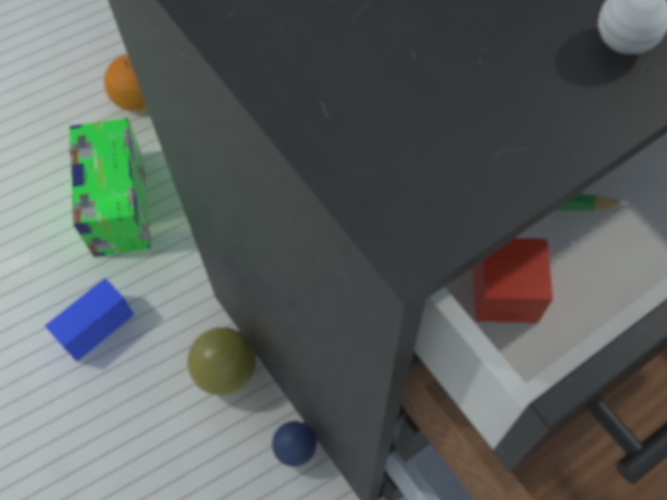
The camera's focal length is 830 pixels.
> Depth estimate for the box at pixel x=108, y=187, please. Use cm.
84.0cm
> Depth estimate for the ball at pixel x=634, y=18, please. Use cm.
33.9cm
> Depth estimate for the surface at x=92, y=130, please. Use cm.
87.0cm
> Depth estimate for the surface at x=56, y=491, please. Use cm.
78.6cm
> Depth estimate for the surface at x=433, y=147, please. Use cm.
34.2cm
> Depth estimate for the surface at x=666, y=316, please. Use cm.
32.3cm
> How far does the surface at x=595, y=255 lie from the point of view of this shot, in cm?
42.8cm
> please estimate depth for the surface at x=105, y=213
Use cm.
82.7cm
